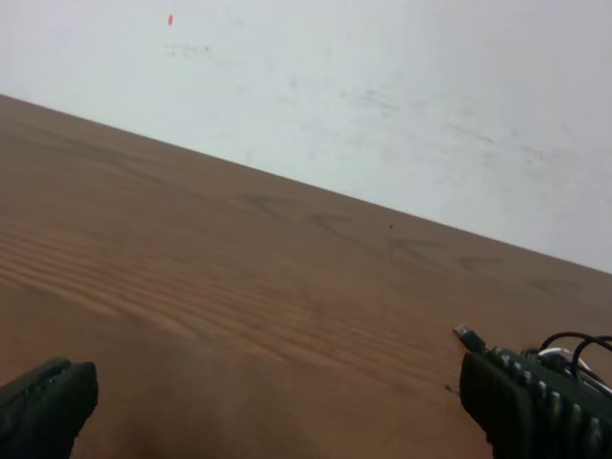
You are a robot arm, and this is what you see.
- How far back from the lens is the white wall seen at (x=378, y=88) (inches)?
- Around 21.5in.
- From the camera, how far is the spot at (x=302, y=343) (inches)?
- Estimated at 13.5in.
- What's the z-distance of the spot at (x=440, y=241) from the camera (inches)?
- The depth is 23.2in.
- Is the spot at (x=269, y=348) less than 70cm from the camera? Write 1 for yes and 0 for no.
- 1
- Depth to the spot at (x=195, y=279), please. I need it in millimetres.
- It's roughly 370mm from the lens.
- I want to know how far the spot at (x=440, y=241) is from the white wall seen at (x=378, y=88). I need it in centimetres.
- Approximately 22.5cm.
